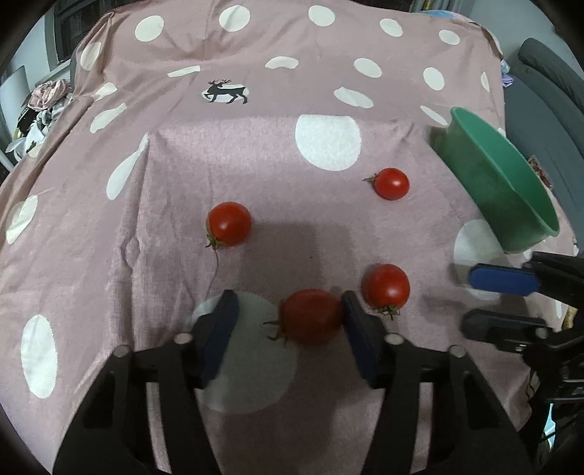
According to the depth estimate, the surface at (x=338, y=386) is 10.2 centimeters from the camera.
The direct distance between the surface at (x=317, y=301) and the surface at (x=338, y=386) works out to 5.2 centimeters.
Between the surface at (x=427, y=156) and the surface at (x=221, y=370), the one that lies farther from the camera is the surface at (x=427, y=156).
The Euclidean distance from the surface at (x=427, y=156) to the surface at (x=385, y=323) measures 17.3 centimeters.
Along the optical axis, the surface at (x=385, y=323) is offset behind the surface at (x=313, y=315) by 2.1 centimeters.
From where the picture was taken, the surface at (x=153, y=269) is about 10.7 centimeters away.
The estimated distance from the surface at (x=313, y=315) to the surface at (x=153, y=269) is 9.0 centimeters.
